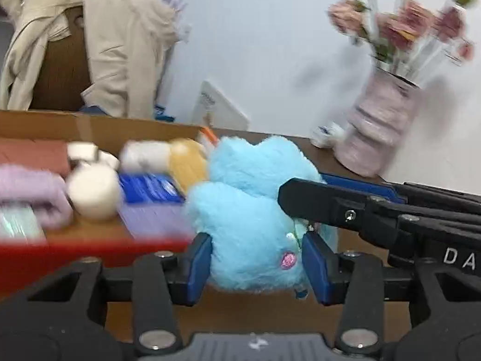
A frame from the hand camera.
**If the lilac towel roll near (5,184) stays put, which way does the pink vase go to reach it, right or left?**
Left.

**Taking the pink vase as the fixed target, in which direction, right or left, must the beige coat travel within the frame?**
Right.

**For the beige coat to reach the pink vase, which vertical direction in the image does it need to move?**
Down.

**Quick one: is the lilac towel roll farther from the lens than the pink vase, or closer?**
Closer.

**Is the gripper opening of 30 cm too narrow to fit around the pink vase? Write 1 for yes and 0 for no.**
0

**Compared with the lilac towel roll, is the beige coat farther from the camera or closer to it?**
Farther.

